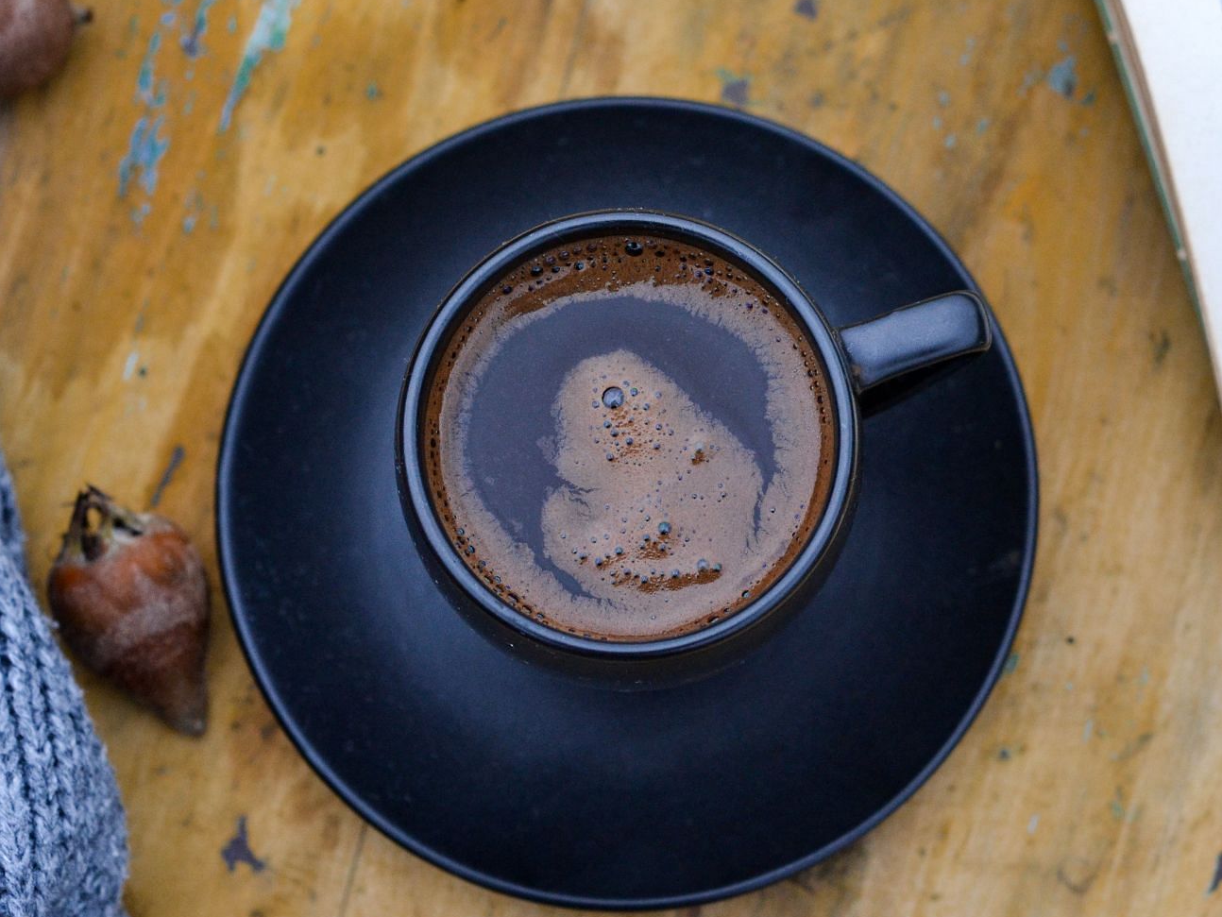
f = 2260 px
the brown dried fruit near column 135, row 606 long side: 45 millimetres.
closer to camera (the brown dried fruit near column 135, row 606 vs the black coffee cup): The black coffee cup.
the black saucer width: 131 millimetres.
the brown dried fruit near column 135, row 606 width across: 26 millimetres.
